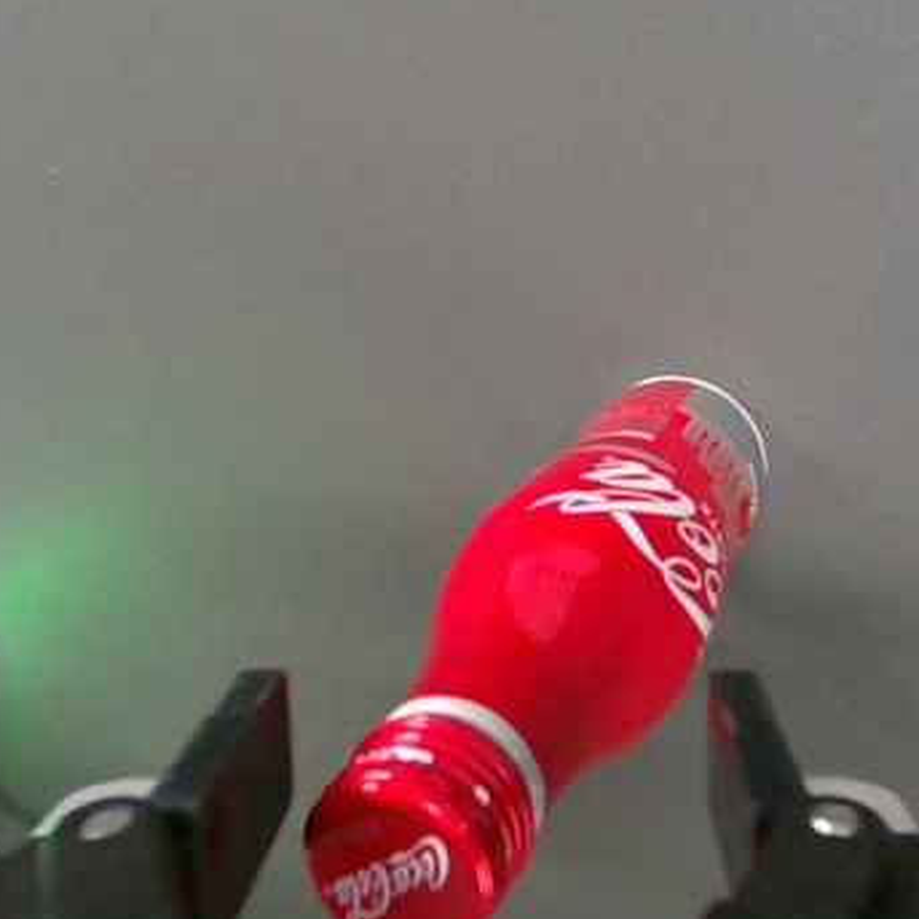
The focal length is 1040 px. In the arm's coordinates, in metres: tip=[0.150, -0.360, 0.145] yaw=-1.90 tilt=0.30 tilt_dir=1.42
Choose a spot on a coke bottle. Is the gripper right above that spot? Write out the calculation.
Coke bottle: pixel (580, 652)
Spot straight below the gripper: (483, 712)
Gap right in the image: about 0.012 m
Gap up in the image: about 0.006 m
Image right, in the arm's axes = (cos(yaw), sin(yaw)) = (cos(-1.90), sin(-1.90)) = (-0.323, -0.946)
Image up, in the arm's axes = (-sin(yaw), cos(yaw)) = (0.946, -0.323)
Move = gap right * image right + gap up * image up = 0.012 * (-0.323, -0.946) + 0.006 * (0.946, -0.323) = (0.002, -0.013) m
Goal = tip + move = (0.150, -0.360) + (0.002, -0.013) = (0.152, -0.373) m
Distance to move = sqrt(0.002^2 + (-0.013)^2) = 0.013 m
Lined up (within 0.02 m)? 0.013 < 0.02, so yes
